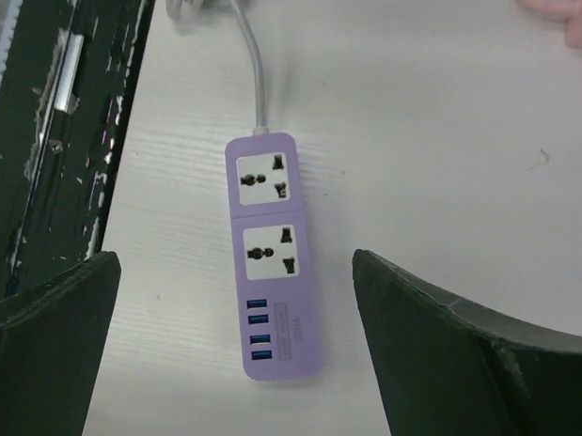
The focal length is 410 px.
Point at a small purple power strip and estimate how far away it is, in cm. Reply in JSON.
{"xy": [282, 351], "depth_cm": 25.0}
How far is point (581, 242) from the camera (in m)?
0.265
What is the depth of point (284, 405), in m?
0.271
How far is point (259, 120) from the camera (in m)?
0.305
